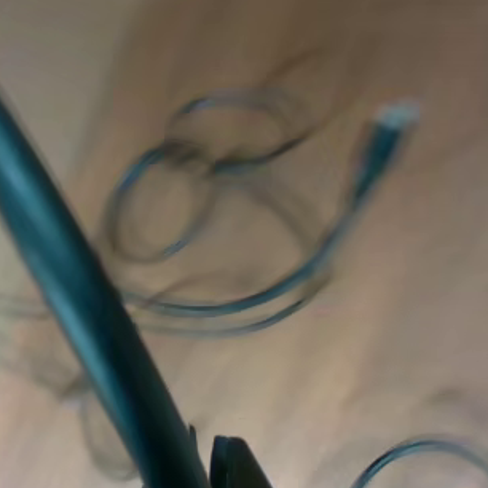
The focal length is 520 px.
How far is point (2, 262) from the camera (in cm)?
55.4
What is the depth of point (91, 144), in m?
0.585
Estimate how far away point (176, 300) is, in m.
0.481
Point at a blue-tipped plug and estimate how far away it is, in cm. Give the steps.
Position in the image: (397, 118)
Endpoints: (352, 196), (406, 102)
Apparent size = sqrt((406 - 352)**2 + (196 - 102)**2) = 108 px
True size ~ 8.3 cm
Depth = focal length * true size / apparent size = 520 * 8.3 / 108 = 40.0 cm
